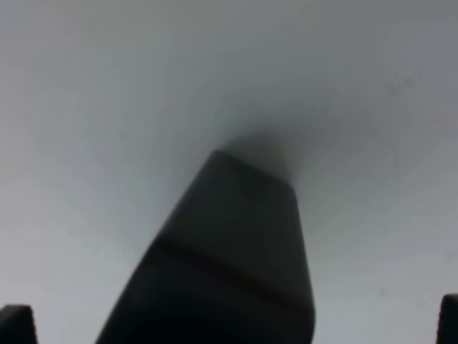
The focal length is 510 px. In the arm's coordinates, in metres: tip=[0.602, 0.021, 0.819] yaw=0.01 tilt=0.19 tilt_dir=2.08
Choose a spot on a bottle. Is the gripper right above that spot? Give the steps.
Bottle: at (229, 270)
Spot straight below the gripper: (232, 322)
Offset right in the image ≈ 0.000 m
Offset up in the image ≈ 0.023 m
Image right, in the arm's axes = (cos(yaw), sin(yaw)) = (cos(0.01), sin(0.01)) = (1.000, 0.010)
Image up, in the arm's axes = (-sin(yaw), cos(yaw)) = (-0.010, 1.000)
Move = offset right × image right + offset up × image up = 0.000 × (1.000, 0.010) + 0.023 × (-0.010, 1.000) = (0.000, 0.023) m
New position = tip + move = (0.602, 0.021) + (0.000, 0.023) = (0.602, 0.044) m
Length of the move = √(0.000² + 0.023²) = 0.023 m
Lined up (within 0.02 m)? 0.023 ≥ 0.02, so no
